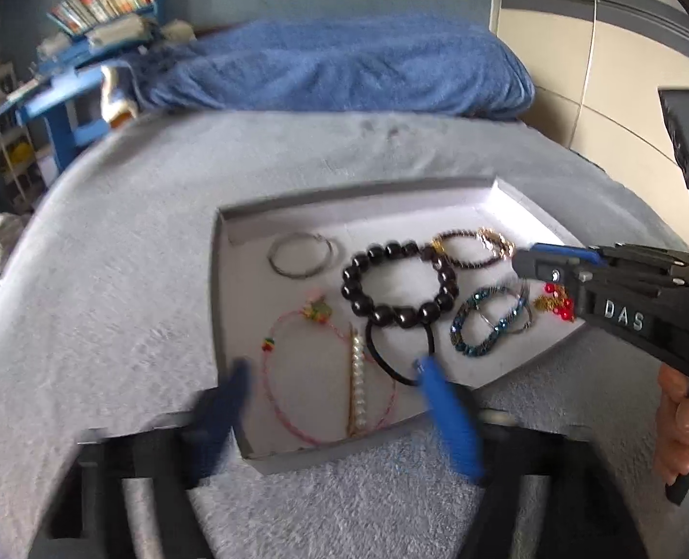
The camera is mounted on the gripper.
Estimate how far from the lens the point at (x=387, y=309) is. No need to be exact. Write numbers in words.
seven inches
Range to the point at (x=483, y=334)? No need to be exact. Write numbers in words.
seven inches
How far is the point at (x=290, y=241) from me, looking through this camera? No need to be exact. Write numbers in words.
ten inches
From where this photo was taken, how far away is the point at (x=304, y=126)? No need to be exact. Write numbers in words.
twenty-one inches
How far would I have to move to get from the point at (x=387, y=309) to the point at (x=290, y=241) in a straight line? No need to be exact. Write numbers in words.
four inches
